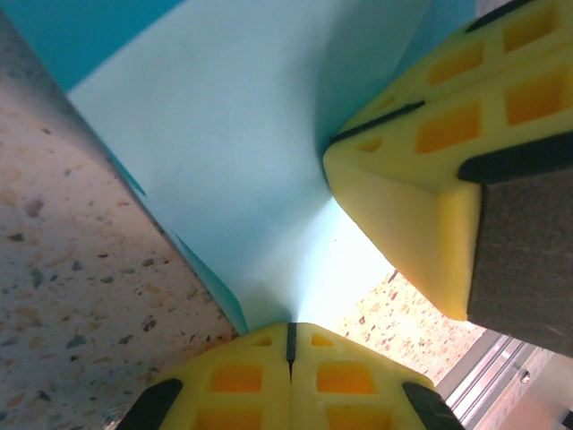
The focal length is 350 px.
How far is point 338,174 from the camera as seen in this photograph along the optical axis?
0.073 metres

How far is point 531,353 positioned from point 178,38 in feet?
1.054

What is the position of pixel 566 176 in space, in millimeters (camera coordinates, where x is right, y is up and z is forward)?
(29, 4, 36)

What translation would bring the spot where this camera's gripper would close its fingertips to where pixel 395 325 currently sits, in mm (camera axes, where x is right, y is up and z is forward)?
(39, -7, 35)

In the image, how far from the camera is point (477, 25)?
0.069 metres

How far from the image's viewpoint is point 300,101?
2.80 inches

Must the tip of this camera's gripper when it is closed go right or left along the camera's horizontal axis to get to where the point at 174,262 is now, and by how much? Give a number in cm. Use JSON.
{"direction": "left", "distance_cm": 2.3}

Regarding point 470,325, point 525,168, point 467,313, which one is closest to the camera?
point 525,168

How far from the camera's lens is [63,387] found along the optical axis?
0.063 meters

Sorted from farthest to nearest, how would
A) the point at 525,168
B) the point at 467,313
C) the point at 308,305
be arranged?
the point at 308,305, the point at 467,313, the point at 525,168

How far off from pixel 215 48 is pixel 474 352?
210 mm

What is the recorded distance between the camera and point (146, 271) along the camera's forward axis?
6.5 centimetres

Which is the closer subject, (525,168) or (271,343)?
(525,168)

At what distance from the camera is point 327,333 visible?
0.082 m

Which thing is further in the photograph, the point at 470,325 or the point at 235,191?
the point at 470,325

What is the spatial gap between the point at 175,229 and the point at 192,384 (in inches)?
1.11

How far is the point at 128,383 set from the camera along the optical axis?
0.071 m

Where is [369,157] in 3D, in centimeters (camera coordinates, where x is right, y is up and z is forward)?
(1.5, 1.0, 6.2)

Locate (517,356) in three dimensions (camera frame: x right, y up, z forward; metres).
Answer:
(0.165, -0.101, 0.247)

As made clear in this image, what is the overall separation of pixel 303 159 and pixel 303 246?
2.2 cm

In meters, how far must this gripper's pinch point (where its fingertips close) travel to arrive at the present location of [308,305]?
0.011

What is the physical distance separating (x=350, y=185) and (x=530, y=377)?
1.060ft

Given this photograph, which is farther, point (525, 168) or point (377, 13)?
point (377, 13)

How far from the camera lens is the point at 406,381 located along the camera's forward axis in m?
0.063

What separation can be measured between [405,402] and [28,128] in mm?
70

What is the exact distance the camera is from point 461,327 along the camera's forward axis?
0.550 feet

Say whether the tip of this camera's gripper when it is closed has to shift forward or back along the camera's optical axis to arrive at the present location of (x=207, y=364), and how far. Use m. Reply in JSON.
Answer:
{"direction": "back", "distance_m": 0.024}
